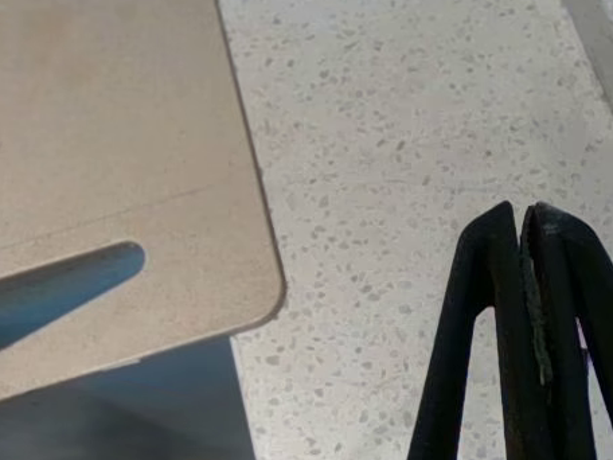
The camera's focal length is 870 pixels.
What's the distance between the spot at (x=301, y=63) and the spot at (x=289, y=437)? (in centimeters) approx 15.2 cm
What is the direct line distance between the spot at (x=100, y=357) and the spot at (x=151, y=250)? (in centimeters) Close to 4.4 cm.
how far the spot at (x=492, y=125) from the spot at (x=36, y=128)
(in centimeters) It comes to 18.6 cm.
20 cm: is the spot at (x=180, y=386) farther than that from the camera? yes
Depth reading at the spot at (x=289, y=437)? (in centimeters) The camera is 30.7 cm from the spot at (x=289, y=437).
